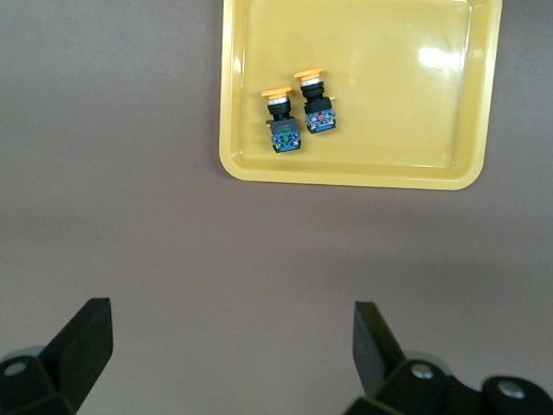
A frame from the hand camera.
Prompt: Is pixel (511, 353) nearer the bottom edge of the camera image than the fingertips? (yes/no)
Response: Yes.

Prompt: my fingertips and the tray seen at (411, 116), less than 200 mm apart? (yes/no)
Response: No.

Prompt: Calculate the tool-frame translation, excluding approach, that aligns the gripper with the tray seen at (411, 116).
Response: Right 207 mm, up 73 mm.

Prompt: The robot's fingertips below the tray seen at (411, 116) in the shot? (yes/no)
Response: Yes.

